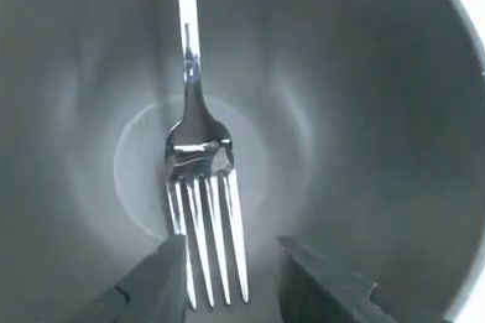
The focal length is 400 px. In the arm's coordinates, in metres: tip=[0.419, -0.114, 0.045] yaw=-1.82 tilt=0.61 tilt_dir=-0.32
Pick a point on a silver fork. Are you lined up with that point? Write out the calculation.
Silver fork: pixel (199, 193)
Where the gripper would land if it went straight down: (213, 261)
Gap right in the picture ≈ -0.006 m
Gap up in the picture ≈ 0.025 m
Picture right, in the arm's axes = (cos(yaw), sin(yaw)) = (cos(-1.82), sin(-1.82)) = (-0.247, -0.969)
Picture up, in the arm's axes = (-sin(yaw), cos(yaw)) = (0.969, -0.247)
Move = gap right × picture right + gap up × picture up = -0.006 × (-0.247, -0.969) + 0.025 × (0.969, -0.247) = (0.026, 0.000) m
New position = tip + move = (0.419, -0.114) + (0.026, 0.000) = (0.445, -0.114) m
Distance to move = √(0.026² + 0.000²) = 0.026 m
Lined up (within 0.02 m)? 0.026 ≥ 0.02, so no
